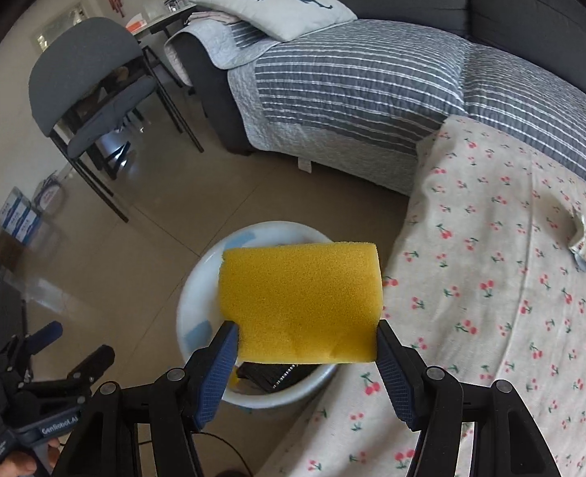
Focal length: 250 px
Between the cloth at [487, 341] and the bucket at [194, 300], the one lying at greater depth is the bucket.
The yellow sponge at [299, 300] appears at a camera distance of 11 cm.
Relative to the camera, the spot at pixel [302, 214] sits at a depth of 66 cm.
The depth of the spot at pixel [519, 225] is 18 cm.
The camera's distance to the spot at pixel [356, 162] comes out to 53 cm.
